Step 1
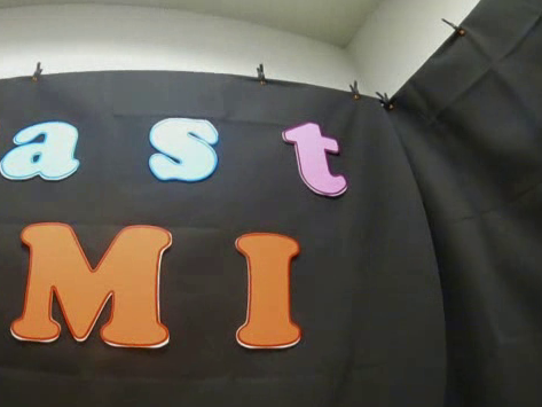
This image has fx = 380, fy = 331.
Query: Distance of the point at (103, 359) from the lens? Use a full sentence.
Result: From the look of it, the point at (103, 359) is 26.8in from the camera.
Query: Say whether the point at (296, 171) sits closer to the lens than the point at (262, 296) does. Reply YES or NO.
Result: NO
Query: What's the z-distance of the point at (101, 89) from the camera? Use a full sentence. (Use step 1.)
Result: Along the camera's viewing axis, the point at (101, 89) is 47.9in out.
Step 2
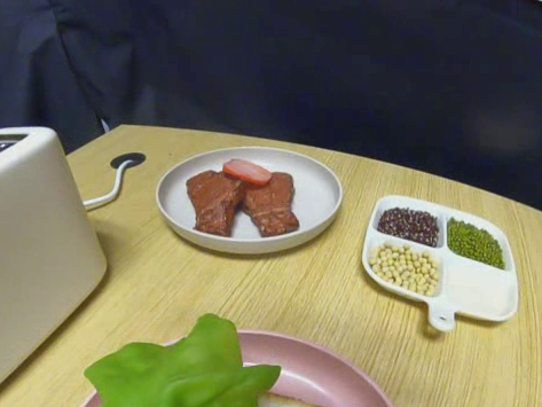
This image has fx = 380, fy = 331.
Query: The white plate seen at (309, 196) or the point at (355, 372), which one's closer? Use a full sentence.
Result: Comparing the point at (355, 372) and the white plate seen at (309, 196), the smaller distance from the camera belongs to the point at (355, 372).
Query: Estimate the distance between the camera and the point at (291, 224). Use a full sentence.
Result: The point at (291, 224) appears at a camera distance of 14.2in.
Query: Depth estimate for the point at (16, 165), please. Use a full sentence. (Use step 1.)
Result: The estimated depth of the point at (16, 165) from the camera is 36.4in.
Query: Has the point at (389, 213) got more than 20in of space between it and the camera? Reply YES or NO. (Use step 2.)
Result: NO
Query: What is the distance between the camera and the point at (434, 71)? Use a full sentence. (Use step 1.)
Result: Along the camera's viewing axis, the point at (434, 71) is 52.7in out.
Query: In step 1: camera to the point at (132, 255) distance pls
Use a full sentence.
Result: The camera sees the point at (132, 255) at a depth of 33.1in.
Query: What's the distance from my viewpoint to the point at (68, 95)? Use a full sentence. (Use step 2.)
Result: The point at (68, 95) is at a depth of 33.5in.
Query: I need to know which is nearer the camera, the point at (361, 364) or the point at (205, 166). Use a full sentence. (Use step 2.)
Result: Looking at the point at (361, 364) and the point at (205, 166), what sits nearer the lens is the point at (361, 364).
